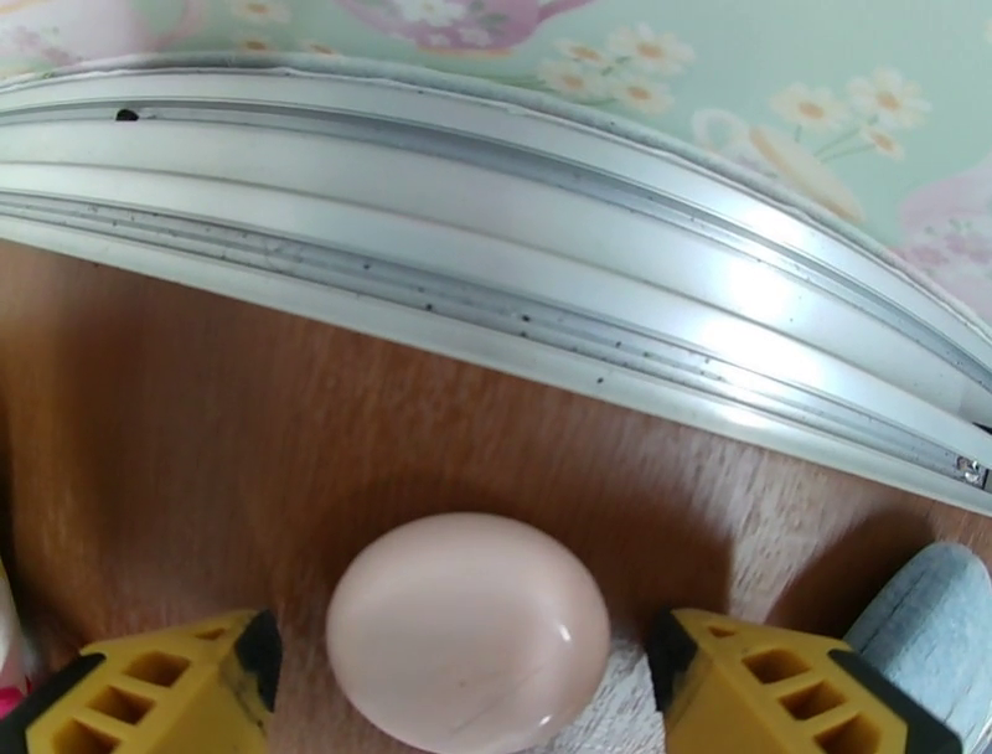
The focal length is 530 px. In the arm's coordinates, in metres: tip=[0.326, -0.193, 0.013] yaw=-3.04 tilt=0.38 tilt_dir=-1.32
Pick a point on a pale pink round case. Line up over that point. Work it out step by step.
Pale pink round case: pixel (468, 631)
Spot straight below the gripper: (486, 640)
Error right in the image: about -0.002 m
Error up in the image: about 0.013 m
Image right, in the arm's axes = (cos(yaw), sin(yaw)) = (cos(-3.04), sin(-3.04)) = (-0.995, -0.101)
Image up, in the arm's axes = (-sin(yaw), cos(yaw)) = (0.101, -0.995)
Move = error right * image right + error up * image up = -0.002 * (-0.995, -0.101) + 0.013 * (0.101, -0.995) = (0.003, -0.013) m
Goal = tip + move = (0.326, -0.193) + (0.003, -0.013) = (0.329, -0.206) m
Length of the move = sqrt(0.003^2 + (-0.013)^2) = 0.013 m
Lined up to begin with (within 0.02 m)? 0.013 < 0.02, so yes
